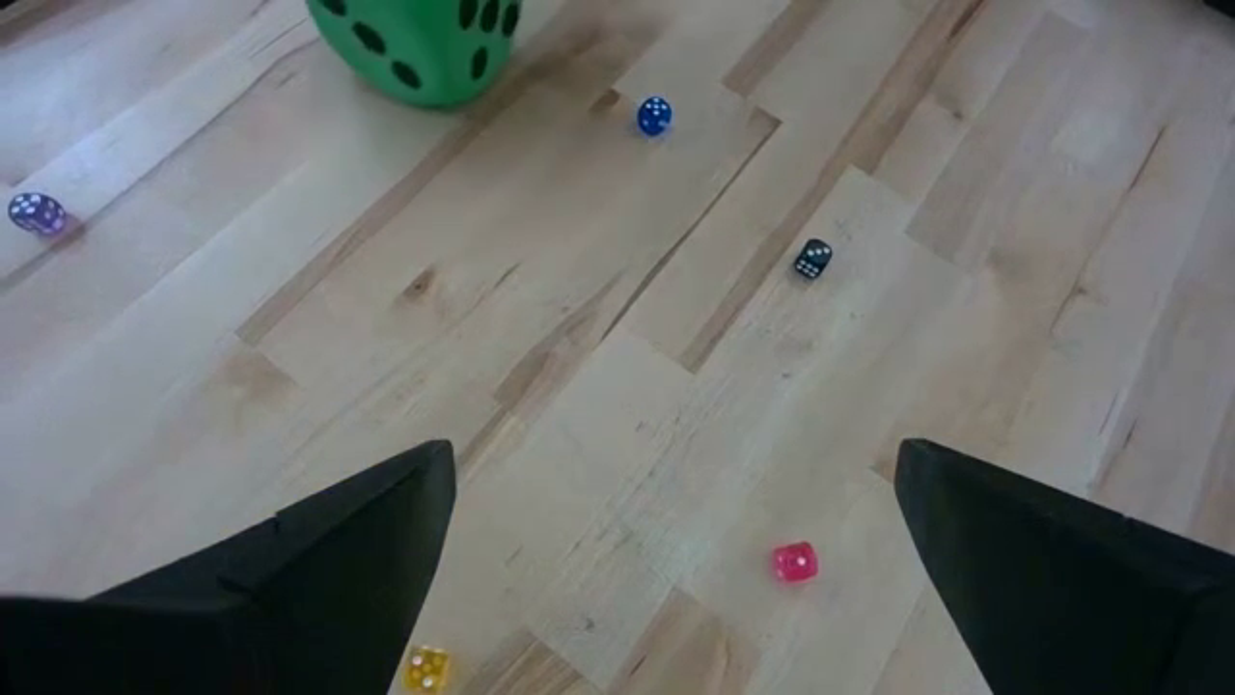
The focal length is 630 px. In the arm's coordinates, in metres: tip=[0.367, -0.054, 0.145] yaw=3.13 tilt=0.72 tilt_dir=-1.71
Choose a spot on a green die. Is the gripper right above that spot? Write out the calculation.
Green die: at (427, 47)
Where the gripper would land: (608, 538)
Gap right in the image ≈ -0.088 m
Gap up in the image ≈ 0.211 m
Image right, in the arm's axes = (cos(yaw), sin(yaw)) = (cos(3.13), sin(3.13)) = (-1.000, 0.012)
Image up, in the arm's axes = (-sin(yaw), cos(yaw)) = (-0.012, -1.000)
Move = gap right × image right + gap up × image up = -0.088 × (-1.000, 0.012) + 0.211 × (-0.012, -1.000) = (0.085, -0.212) m
Target = tip + move = (0.367, -0.054) + (0.085, -0.212) = (0.452, -0.266) m
Length of the move = √(0.085² + (-0.212)²) = 0.228 m
Lined up (within 0.02 m)? 0.228 ≥ 0.02, so no
